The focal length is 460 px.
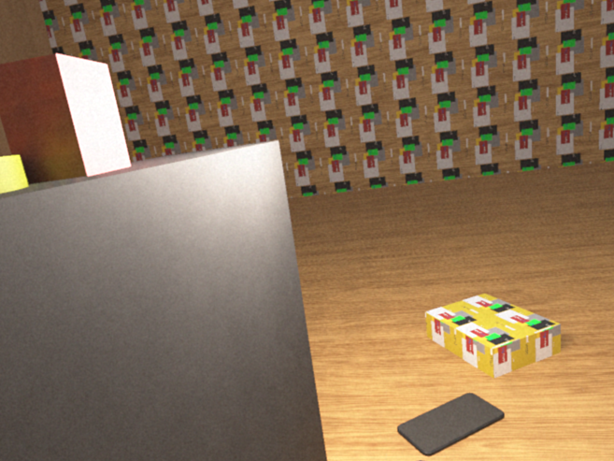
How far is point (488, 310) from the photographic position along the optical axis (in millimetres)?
953

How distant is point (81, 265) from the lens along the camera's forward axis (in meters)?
0.30

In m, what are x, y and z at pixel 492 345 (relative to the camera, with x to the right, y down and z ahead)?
(0.330, 0.206, 0.818)

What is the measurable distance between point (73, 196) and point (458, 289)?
3.626 feet

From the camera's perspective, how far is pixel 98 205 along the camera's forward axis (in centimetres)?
31.7

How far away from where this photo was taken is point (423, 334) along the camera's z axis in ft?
3.34

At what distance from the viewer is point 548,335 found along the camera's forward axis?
2.797 feet

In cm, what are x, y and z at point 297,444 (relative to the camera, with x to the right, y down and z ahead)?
(-1.2, 27.3, 57.8)

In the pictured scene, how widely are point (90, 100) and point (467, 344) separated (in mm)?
761

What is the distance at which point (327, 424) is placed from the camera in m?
0.76

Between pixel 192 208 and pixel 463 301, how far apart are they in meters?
0.77

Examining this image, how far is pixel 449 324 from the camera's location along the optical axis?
0.92 m

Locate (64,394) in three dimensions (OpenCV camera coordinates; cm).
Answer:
(-15.5, 10.5, 28.8)

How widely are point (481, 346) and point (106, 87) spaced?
0.73 metres

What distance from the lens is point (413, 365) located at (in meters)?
0.90

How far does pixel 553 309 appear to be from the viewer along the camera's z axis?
104.5 cm
